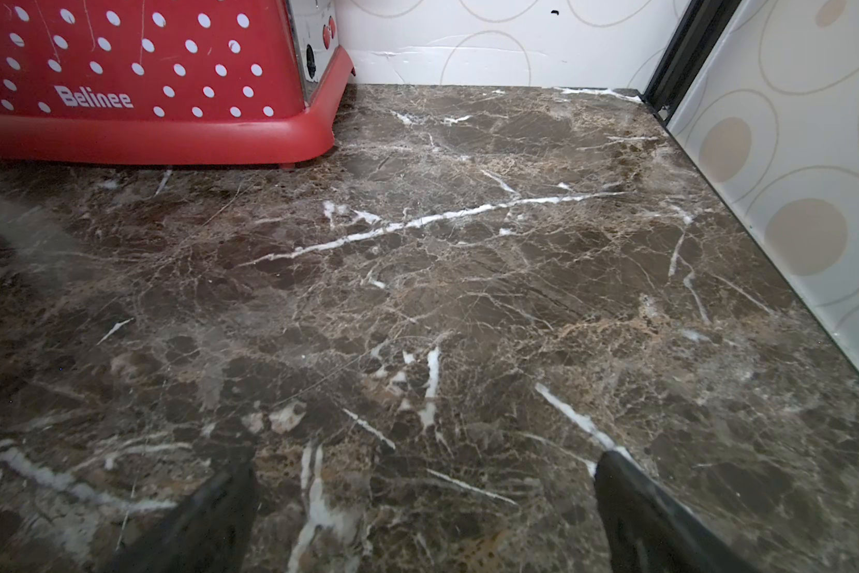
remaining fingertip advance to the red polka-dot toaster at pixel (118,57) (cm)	17.3
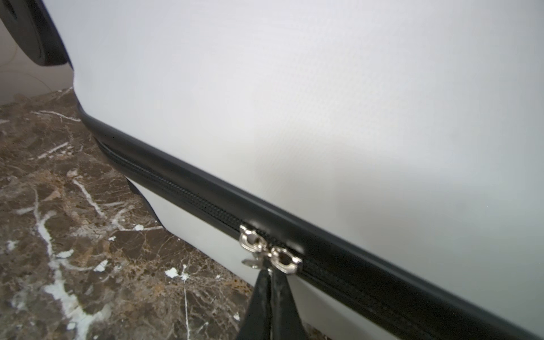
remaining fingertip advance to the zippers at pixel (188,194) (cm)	1.4
